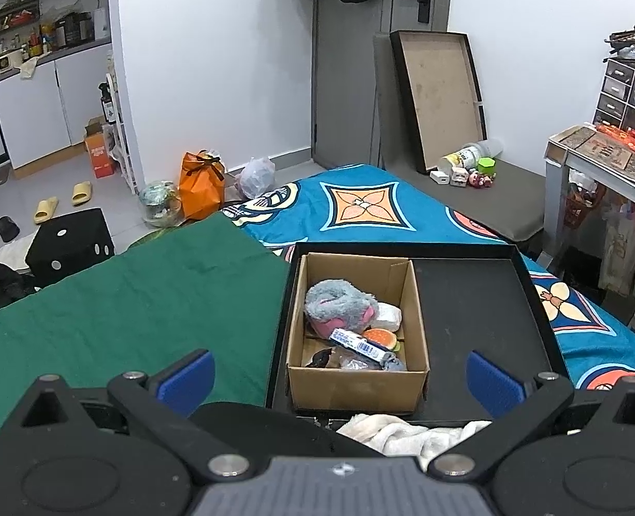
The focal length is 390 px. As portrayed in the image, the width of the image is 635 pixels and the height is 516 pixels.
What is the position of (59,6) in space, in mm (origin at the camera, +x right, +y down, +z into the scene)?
(-1901, -1797, 1860)

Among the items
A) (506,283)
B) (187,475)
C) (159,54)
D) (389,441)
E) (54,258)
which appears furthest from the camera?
(159,54)

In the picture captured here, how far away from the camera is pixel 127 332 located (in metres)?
0.555

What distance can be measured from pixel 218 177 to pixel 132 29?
2.385 feet

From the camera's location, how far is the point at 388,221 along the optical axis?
77.3 centimetres

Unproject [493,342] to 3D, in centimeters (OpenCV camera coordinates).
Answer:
(26.0, 12.6, 52.0)

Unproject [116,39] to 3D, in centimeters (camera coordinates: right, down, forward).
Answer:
(-81.5, -86.4, 120.4)

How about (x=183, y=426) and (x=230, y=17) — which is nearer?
(x=183, y=426)

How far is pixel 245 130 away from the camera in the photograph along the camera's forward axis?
172.0 cm

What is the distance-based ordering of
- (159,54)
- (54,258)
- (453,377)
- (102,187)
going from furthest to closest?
(102,187), (159,54), (54,258), (453,377)

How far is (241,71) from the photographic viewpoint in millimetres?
1549

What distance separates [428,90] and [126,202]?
1449 millimetres

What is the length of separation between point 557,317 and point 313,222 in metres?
0.496

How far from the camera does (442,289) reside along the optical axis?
0.611 meters

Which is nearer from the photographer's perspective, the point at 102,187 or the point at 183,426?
the point at 183,426

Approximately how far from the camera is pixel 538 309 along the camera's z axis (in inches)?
21.32

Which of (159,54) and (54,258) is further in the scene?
(159,54)

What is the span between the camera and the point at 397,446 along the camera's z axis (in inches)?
14.08

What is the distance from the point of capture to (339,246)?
2.198 ft

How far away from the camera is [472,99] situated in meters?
1.105

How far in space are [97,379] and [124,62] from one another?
1275 millimetres

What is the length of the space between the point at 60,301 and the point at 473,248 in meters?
0.767

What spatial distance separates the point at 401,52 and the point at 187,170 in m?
0.982
